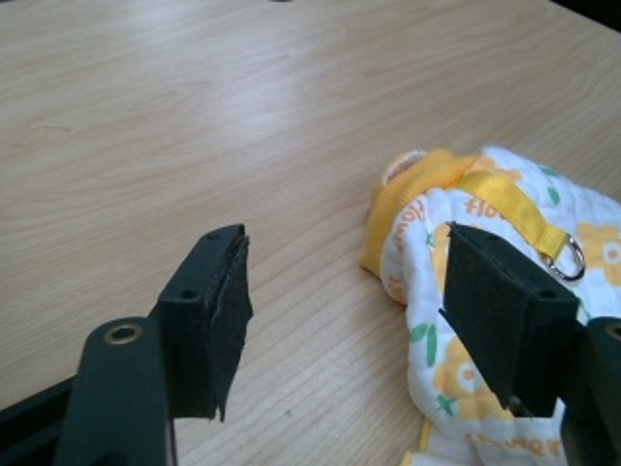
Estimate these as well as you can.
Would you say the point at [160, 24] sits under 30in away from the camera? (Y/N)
Y
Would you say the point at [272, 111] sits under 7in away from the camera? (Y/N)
N
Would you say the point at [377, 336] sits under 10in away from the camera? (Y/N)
Y
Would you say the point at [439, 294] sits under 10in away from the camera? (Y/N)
Y
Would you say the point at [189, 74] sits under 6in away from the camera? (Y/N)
N
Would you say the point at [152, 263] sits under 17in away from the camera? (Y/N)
Y
